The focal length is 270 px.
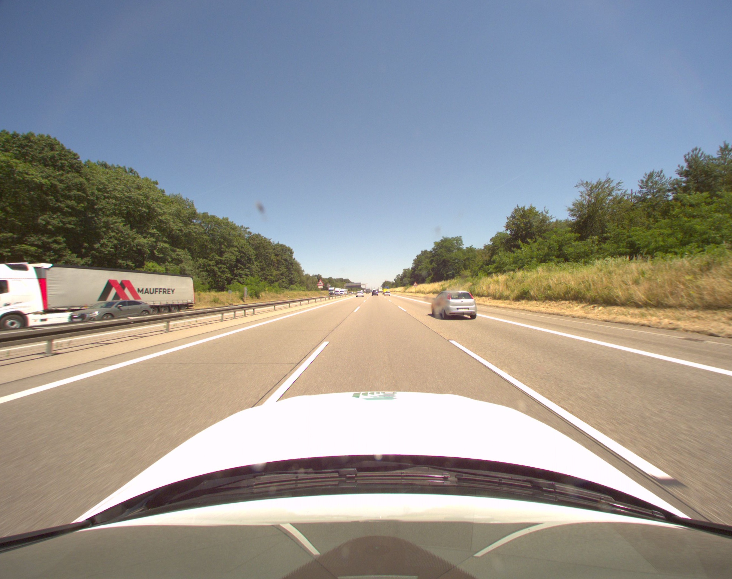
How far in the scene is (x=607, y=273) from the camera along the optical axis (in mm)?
15882

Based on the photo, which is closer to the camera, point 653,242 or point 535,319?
point 535,319

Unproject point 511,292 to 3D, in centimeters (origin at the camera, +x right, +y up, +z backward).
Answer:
(1241, -38, -2425)

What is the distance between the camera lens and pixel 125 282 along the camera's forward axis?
22.2m

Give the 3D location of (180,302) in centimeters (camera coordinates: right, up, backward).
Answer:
(-1970, -151, -2830)

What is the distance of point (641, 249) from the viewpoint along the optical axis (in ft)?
93.2

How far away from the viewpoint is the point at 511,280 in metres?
27.1

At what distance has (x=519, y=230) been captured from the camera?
55.1 meters

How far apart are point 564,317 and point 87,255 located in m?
67.5

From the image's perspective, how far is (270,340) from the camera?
8.52 metres

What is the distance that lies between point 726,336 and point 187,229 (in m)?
78.2

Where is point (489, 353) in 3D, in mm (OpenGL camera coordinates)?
(2754, -1503, -6380)

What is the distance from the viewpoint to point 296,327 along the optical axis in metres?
11.7

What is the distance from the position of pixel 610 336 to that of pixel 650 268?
8.94 metres

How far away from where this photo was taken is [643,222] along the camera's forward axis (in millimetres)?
29846

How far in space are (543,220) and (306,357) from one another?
53.7 m

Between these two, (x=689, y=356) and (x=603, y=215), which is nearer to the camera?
(x=689, y=356)

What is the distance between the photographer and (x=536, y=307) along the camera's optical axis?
17.7 meters

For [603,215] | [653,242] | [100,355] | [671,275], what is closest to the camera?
[100,355]

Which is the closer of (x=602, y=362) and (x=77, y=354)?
(x=602, y=362)

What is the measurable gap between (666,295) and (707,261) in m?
1.99

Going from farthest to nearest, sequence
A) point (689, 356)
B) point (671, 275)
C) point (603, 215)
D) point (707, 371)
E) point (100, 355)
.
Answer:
point (603, 215), point (671, 275), point (100, 355), point (689, 356), point (707, 371)

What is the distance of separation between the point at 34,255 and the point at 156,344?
5416 cm
